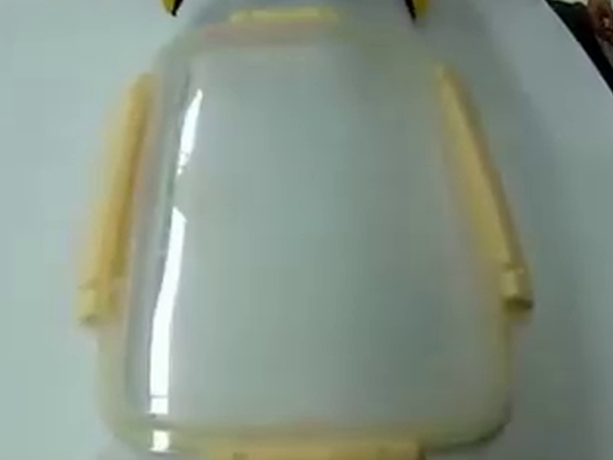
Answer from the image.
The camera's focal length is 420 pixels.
The surface at (8, 99) is further than the surface at (570, 242) by how much? Roughly is fine.

Roughly 45 millimeters.

Please report the distance between the lens and the surface at (169, 44). Roughly is fine.

Looks like 212 millimeters.

Can you tell if the surface at (437, 445) is more than 200 millimeters away from the camera? Answer yes or no.

No

How much farther than the surface at (450, 236) is the surface at (197, 91) from the camera? Roughly is fine.

Roughly 37 millimeters.

What's the depth to the surface at (315, 289)? Roughly is fine.

It's 142 millimeters away.

Give an estimate of the distance between the surface at (570, 242) and the surface at (169, 44). Roughly is fine.

Roughly 228 millimeters in a straight line.

Measure how far the surface at (197, 91) and the surface at (450, 236) are from each other. Roughly is fine.

It's about 133 millimeters.

